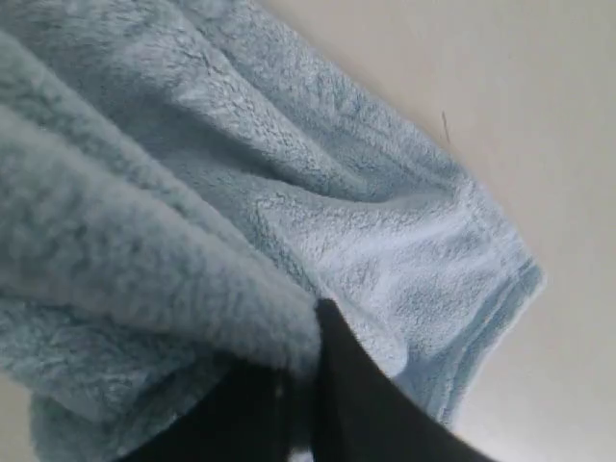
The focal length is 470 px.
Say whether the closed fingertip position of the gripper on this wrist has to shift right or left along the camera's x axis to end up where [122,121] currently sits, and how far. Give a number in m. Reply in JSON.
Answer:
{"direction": "left", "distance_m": 0.067}

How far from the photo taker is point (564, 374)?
0.371 metres

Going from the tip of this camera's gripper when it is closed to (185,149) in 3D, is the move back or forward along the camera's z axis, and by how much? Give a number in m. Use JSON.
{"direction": "forward", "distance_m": 0.064}

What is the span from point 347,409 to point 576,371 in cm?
38.4

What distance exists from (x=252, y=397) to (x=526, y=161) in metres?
0.285

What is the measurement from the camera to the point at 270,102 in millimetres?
202

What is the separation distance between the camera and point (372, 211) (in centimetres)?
21.7

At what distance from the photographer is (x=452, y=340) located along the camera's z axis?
273 mm

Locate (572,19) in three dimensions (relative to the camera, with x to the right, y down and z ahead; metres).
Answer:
(0.175, -0.126, 0.316)

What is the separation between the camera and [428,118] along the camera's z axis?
0.259 metres

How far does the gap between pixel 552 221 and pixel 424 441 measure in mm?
314

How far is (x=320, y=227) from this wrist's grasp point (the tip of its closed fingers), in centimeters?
8.3

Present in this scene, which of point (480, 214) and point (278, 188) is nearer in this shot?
point (278, 188)

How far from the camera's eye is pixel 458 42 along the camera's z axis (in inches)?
10.38

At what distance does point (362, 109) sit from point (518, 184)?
14.1 cm

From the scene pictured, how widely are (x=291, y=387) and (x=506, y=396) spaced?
0.994 feet

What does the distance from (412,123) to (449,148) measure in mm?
43

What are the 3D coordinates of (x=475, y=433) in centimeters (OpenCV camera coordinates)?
(11.4, 14.9, 32.2)

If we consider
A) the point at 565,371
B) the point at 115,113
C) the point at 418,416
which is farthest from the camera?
the point at 565,371

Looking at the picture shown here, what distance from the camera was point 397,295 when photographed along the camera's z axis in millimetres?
248

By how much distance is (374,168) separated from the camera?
9.10 inches

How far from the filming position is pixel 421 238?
243 mm

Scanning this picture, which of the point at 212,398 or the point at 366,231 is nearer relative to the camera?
the point at 212,398

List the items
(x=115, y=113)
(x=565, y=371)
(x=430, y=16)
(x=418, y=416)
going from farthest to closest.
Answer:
(x=565, y=371), (x=430, y=16), (x=115, y=113), (x=418, y=416)

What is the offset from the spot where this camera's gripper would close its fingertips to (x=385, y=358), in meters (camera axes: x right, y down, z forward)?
(0.040, 0.041, 0.116)

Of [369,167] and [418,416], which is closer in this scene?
[418,416]

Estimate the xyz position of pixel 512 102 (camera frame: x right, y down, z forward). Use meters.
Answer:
(0.127, -0.067, 0.294)
